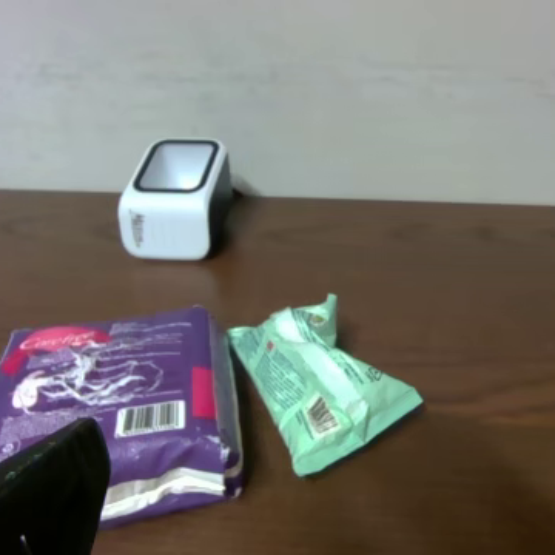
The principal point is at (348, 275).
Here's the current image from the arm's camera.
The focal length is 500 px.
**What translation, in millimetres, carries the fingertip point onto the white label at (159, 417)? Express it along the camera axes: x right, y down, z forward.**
(-92, 34, 149)

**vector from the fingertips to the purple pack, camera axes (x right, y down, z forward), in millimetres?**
(-114, 17, 172)

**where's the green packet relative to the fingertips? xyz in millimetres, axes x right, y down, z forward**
(-8, 36, 191)

